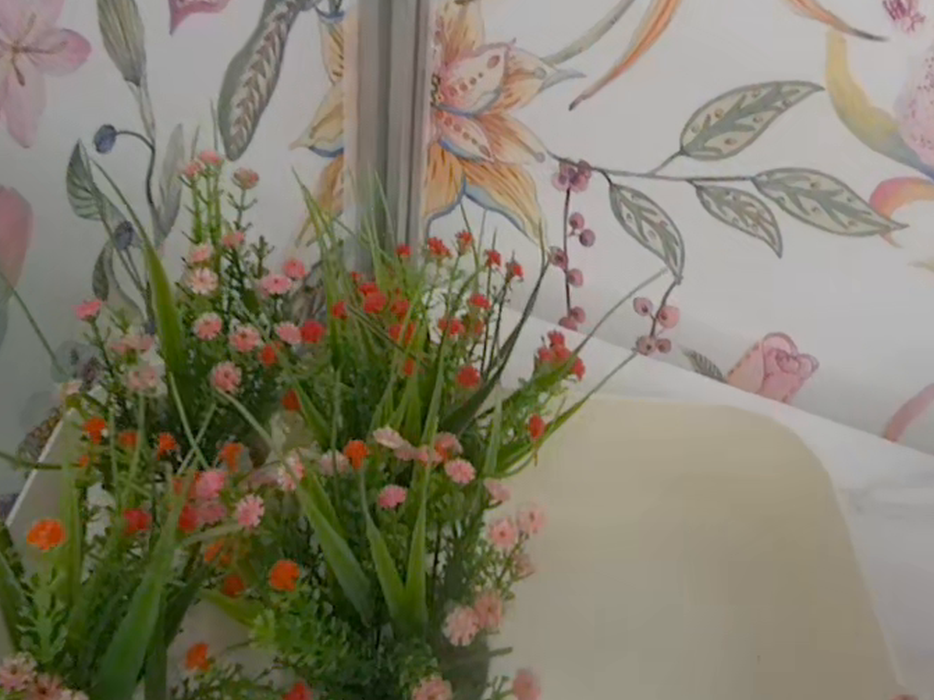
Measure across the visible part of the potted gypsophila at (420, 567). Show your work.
Physical size ≈ 8.6 cm
Edges: (256, 543), (519, 582)
Size in pixels = √((519 − 256)² + (582 − 543)²) = 266 px
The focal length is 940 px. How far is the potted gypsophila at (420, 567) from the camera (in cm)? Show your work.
Depth = focal length × physical size / size in pixels = 940 × 8.6 / 266 = 30.4 cm
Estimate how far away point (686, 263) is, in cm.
60.7
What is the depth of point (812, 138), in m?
0.539
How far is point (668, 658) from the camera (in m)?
0.452
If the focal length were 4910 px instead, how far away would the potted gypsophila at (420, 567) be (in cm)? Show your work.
Depth = focal length × physical size / size in pixels = 4910 × 8.6 / 266 = 158.7 cm
